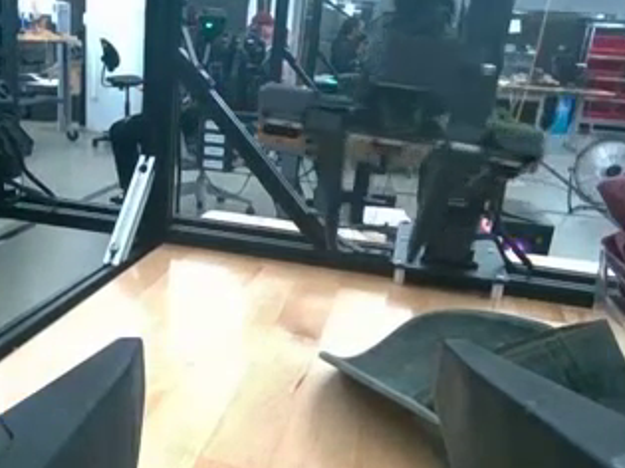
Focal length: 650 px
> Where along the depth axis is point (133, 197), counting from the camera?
approximately 0.727 m
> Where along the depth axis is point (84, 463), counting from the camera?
approximately 0.073 m
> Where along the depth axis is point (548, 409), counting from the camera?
approximately 0.081 m
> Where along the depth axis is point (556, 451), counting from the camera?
approximately 0.075 m
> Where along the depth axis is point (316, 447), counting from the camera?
approximately 0.427 m
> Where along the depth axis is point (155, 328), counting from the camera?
approximately 0.568 m
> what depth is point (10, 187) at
approximately 0.826 m
